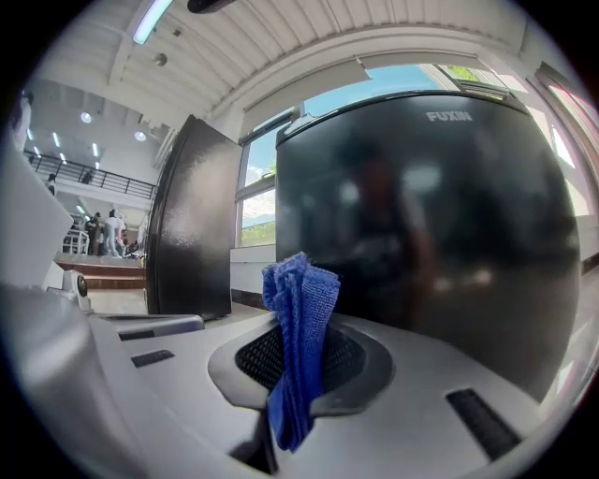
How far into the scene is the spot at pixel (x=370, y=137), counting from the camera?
~11.2 cm

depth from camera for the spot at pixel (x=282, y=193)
~16.0 cm

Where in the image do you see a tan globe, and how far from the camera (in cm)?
no tan globe in view

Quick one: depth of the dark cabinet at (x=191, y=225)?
~55.5 cm

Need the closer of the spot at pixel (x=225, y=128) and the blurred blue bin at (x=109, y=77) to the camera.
not in this picture

